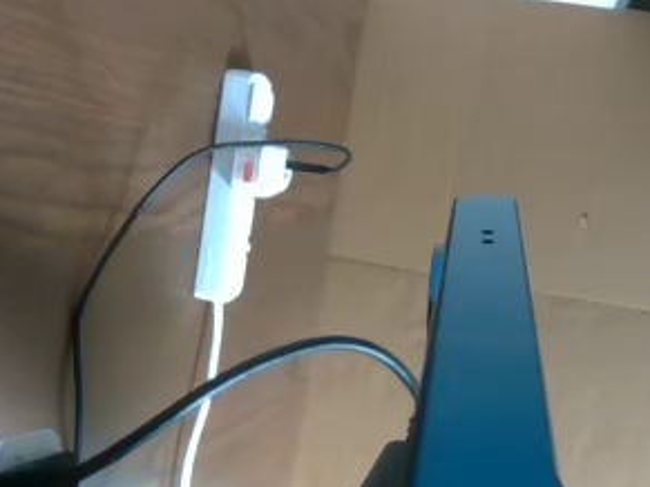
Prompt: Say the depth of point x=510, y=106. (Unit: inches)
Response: 38.8

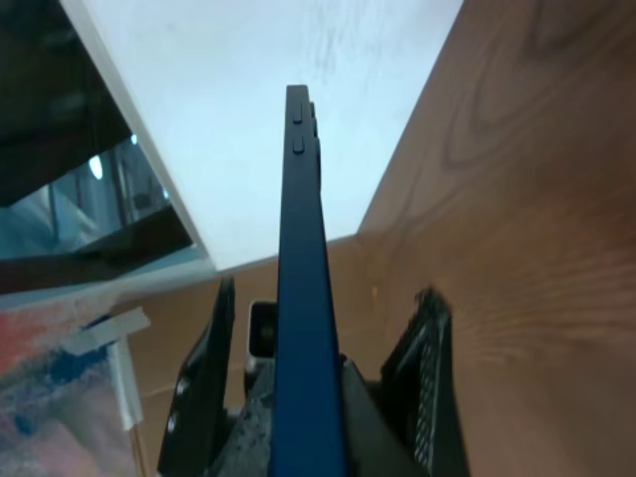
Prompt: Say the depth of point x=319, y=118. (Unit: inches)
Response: 21.8

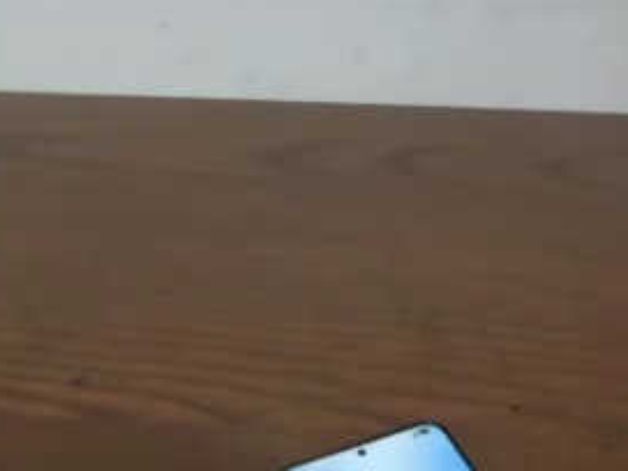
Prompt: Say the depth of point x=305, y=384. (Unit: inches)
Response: 13.5

